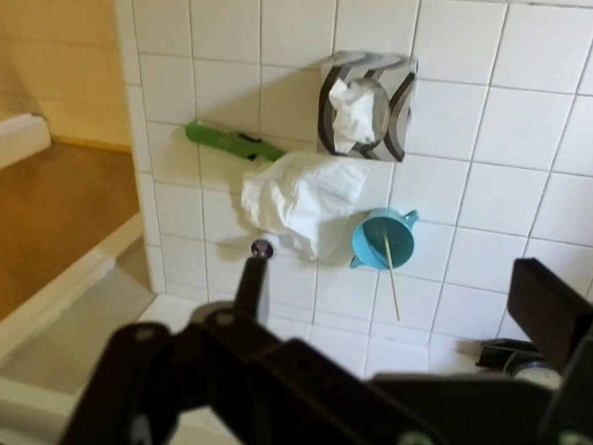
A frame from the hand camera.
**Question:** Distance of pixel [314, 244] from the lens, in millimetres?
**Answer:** Along the camera's viewing axis, pixel [314, 244] is 787 millimeters out.

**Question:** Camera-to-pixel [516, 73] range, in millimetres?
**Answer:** Pixel [516, 73] is at a depth of 609 millimeters.

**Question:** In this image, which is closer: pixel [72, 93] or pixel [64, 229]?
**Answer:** Of pixel [72, 93] and pixel [64, 229], the lower depth value goes to pixel [72, 93].

